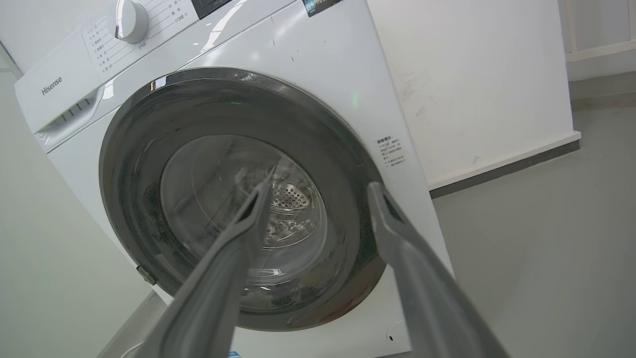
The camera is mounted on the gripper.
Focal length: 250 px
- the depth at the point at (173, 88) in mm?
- Looks like 325 millimetres.
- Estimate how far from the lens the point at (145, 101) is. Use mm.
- It's roughly 339 millimetres from the lens.
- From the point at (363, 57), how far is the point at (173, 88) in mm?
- About 255 millimetres.
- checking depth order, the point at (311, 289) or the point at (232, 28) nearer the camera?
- The nearer one is the point at (232, 28).
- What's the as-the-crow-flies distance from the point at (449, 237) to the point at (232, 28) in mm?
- Somewhere around 830 millimetres.
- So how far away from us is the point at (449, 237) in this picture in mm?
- 804 millimetres.
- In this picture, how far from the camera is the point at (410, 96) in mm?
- Maybe 887 millimetres.
